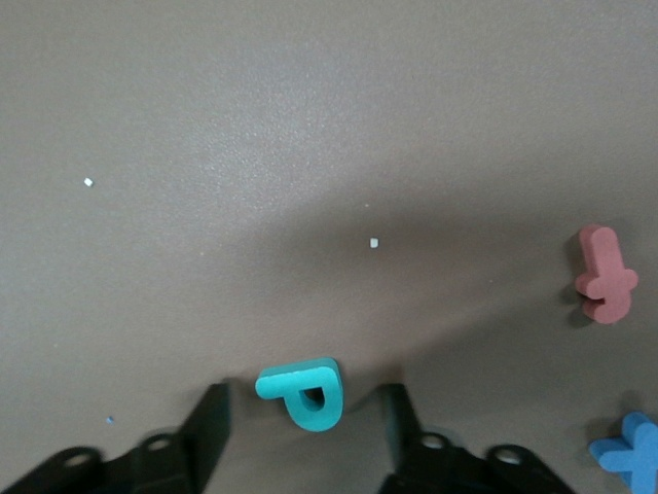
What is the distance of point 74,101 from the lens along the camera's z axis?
144mm

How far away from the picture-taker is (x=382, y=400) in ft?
0.499

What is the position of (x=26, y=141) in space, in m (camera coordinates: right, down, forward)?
(-0.114, -0.041, 0.147)

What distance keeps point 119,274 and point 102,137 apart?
51 mm

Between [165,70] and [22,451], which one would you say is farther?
[22,451]

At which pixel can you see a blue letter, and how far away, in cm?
[629, 456], 14.3 cm

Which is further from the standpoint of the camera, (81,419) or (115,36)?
(81,419)

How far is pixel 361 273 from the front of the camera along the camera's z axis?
0.145 metres

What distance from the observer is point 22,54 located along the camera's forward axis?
14.3 cm

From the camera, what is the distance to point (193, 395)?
0.516 ft

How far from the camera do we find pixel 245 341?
0.152 meters

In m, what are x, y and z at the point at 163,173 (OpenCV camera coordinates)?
(-0.062, -0.029, 0.145)

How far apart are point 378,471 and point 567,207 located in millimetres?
122

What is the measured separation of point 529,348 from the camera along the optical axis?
0.476 ft

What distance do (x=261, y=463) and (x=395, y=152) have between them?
132mm

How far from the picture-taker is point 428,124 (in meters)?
0.136

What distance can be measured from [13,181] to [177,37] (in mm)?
83
